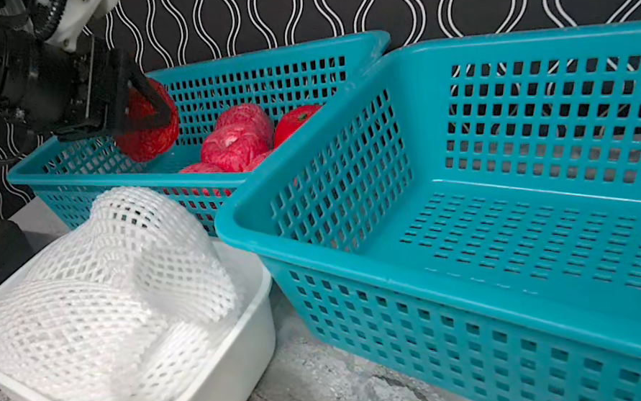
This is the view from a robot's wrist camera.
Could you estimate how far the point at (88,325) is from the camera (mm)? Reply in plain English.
Its depth is about 284 millimetres.

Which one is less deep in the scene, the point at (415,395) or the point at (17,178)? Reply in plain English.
The point at (415,395), I think.

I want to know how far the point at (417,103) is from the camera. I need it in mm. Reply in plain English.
That's 450 millimetres.

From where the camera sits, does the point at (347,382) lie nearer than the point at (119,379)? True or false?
false

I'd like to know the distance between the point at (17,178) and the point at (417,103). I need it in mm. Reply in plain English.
Straight line: 387 millimetres.

